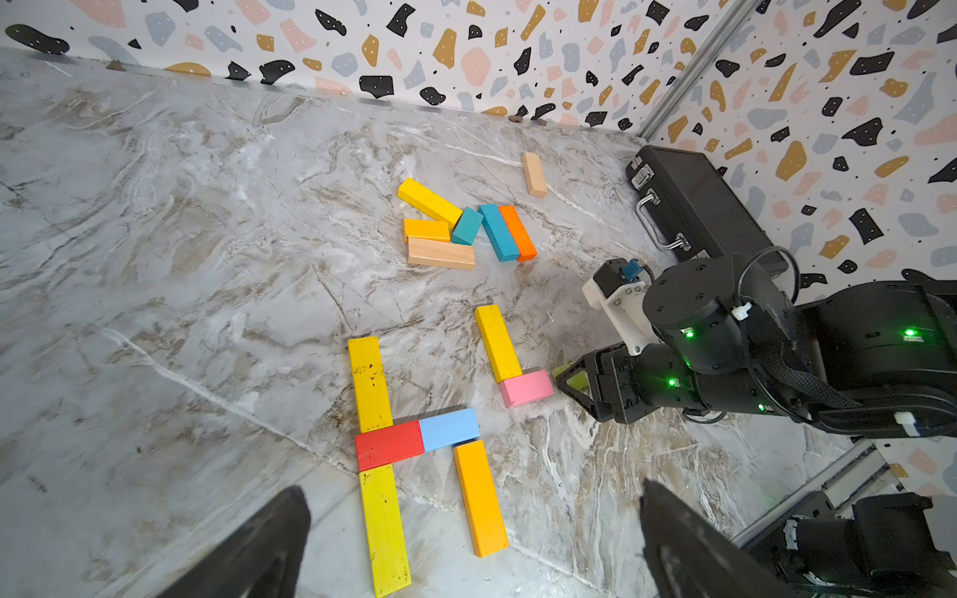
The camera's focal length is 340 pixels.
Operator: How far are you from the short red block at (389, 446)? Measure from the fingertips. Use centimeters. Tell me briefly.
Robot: Approximately 23.9 cm.
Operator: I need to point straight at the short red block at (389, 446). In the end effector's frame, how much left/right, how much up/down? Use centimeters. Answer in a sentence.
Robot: In gripper coordinates, pointing the fingers straight at the short red block at (389, 446) calls for a shift of 7.7 cm to the left and 15.7 cm down.
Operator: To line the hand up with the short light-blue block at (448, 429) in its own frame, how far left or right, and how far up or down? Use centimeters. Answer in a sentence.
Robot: Move the gripper 2.4 cm to the left and 16.3 cm down.
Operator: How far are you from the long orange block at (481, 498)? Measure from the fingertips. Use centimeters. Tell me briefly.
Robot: Approximately 25.0 cm.
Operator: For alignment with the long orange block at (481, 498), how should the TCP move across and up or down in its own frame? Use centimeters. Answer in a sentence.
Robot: To line the gripper up with the long orange block at (481, 498) in its own frame, it should move 0.9 cm to the right and 20.3 cm down.
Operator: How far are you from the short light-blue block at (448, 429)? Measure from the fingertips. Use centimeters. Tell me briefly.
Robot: Approximately 24.9 cm.
